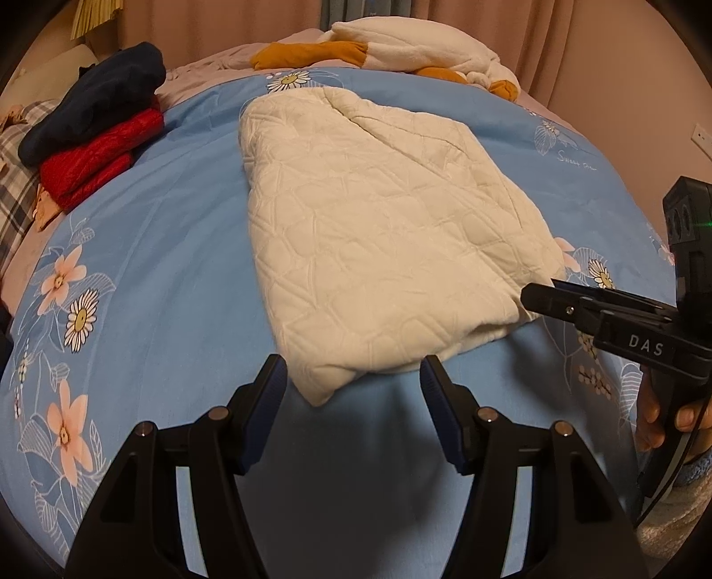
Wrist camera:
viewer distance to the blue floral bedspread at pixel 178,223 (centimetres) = 23.8
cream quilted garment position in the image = 378,232
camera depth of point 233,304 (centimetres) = 18.9
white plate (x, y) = not in the image
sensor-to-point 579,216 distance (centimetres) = 32.7
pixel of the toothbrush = not in view
